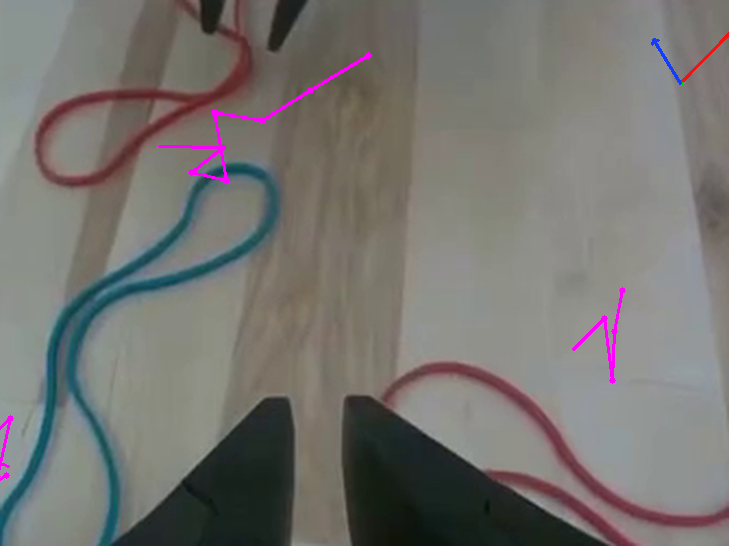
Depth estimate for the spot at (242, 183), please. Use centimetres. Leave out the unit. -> 22.9
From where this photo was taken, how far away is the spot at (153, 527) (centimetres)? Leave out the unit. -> 6.2
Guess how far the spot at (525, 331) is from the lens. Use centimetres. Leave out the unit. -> 21.0
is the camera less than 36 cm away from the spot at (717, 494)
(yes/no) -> Yes
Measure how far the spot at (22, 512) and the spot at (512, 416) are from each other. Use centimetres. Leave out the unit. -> 13.2
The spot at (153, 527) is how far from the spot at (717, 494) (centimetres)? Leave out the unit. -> 17.1
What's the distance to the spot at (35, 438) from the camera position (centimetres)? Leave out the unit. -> 18.0
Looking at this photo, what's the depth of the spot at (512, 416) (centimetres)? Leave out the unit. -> 19.6
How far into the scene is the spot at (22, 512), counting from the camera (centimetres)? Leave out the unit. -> 17.0
